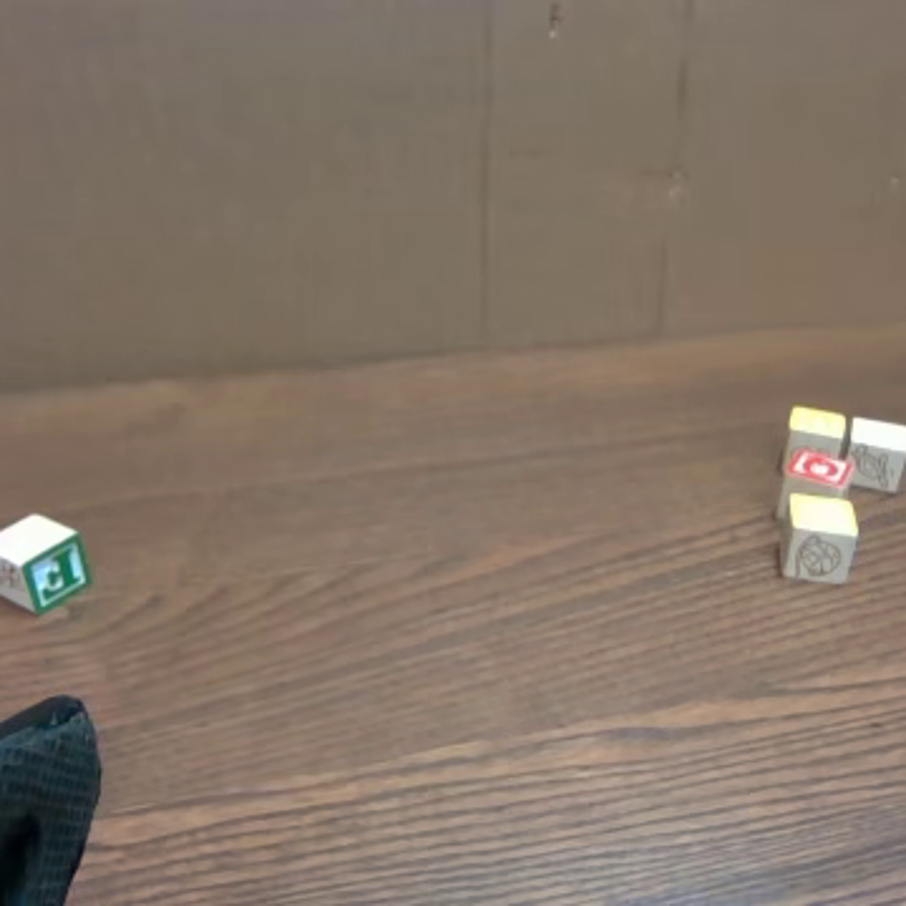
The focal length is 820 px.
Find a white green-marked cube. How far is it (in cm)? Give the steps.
Position in the image: (36, 562)
Edges: (17, 525), (57, 604)
Size in the image = sqrt((57 - 17)^2 + (604 - 525)^2) = 89 px
Real size ≈ 4.0 cm
Distance = focal length * real size / size in the image = 820 * 4.0 / 89 = 36.9 cm
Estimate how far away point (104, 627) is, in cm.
35.7
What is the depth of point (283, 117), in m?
0.533
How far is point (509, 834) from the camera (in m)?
0.274
